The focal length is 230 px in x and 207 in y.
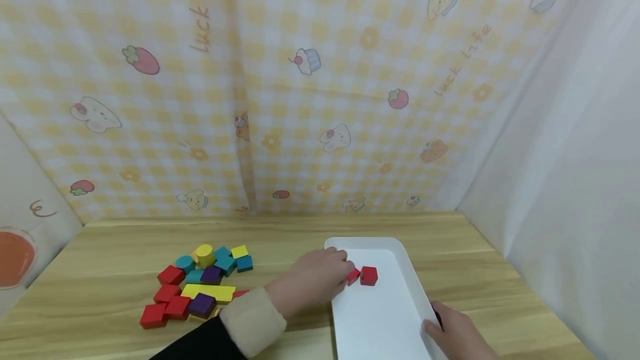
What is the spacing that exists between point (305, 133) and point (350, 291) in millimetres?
362

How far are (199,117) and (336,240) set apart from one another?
1.261 feet

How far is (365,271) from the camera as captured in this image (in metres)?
0.488

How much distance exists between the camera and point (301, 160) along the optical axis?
19.63 inches

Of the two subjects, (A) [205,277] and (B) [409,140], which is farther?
(B) [409,140]

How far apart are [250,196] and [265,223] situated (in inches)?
3.53

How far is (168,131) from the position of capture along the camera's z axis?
1.385 ft

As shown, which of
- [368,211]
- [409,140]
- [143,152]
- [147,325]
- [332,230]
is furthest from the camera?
[368,211]

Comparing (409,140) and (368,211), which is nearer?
(409,140)

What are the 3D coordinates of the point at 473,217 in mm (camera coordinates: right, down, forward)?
(440, 124, 686)

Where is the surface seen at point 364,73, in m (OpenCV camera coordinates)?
(0.072, -0.210, 0.416)

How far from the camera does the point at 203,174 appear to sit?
19.79 inches

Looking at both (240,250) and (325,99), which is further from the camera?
(240,250)

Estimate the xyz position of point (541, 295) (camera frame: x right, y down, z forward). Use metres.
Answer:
(0.479, 0.284, 0.513)

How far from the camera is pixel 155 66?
34.6cm

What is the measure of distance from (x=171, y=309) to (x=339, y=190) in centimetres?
41.0

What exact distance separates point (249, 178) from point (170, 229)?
0.243 m

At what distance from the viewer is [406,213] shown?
2.272 feet

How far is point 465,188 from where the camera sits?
677mm

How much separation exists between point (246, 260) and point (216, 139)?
0.918 ft

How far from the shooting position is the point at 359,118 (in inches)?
18.62

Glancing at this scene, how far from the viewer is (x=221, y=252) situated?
0.492 metres

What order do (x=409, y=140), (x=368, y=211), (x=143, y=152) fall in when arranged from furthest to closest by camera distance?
(x=368, y=211) > (x=409, y=140) > (x=143, y=152)
